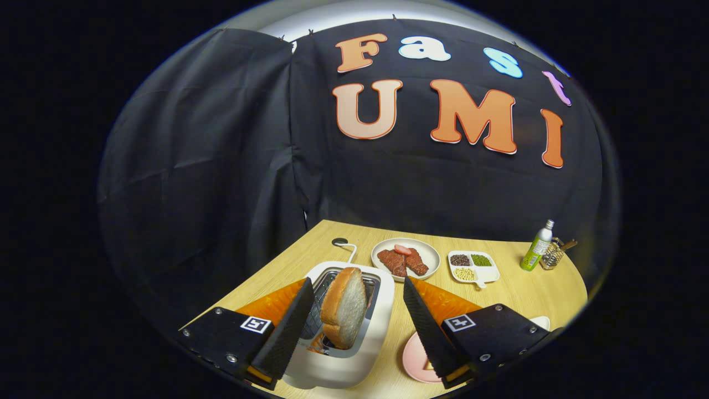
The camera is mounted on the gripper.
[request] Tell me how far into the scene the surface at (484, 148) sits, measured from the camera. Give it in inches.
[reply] 22.0 in
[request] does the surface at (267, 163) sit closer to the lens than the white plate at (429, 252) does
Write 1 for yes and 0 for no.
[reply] 0
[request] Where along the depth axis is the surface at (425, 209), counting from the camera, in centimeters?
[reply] 77.7 cm
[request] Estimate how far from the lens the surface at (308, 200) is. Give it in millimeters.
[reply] 993 mm
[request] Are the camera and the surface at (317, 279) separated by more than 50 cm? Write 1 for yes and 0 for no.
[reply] 0
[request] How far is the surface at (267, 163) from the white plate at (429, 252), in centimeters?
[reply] 80.3 cm
